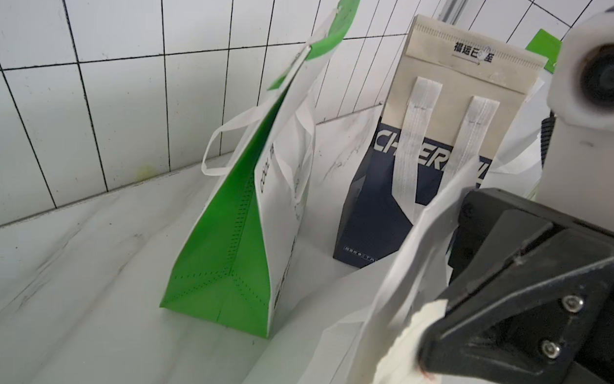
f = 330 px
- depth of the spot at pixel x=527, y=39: 62.5cm
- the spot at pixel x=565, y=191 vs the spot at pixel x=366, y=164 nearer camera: the spot at pixel x=565, y=191
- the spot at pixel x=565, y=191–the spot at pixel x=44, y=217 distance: 43.2cm
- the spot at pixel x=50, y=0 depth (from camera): 28.9cm
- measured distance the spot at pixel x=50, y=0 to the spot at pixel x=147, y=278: 22.8cm
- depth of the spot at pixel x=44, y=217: 34.7cm
